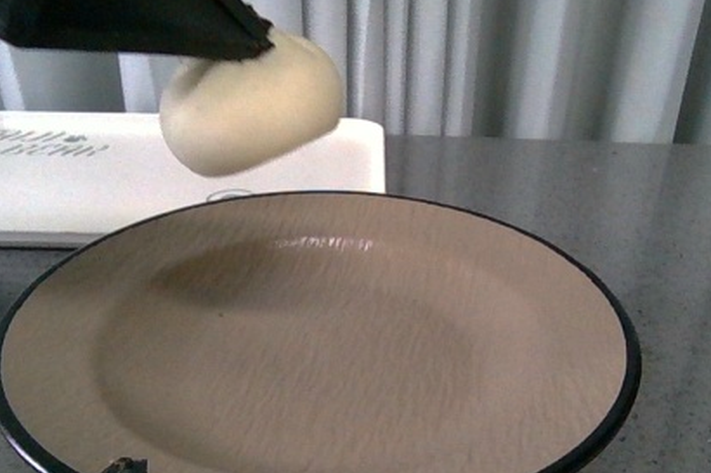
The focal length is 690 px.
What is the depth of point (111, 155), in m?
0.56
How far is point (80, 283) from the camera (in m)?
0.27
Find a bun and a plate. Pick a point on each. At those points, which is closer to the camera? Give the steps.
Bun: pixel (255, 104), depth: about 22.7 cm
Plate: pixel (325, 371), depth: about 26.7 cm
Depths: 22.7 < 26.7
Answer: bun
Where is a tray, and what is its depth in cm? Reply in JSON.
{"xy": [13, 187], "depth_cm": 49.5}
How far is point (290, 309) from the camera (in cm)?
30.2
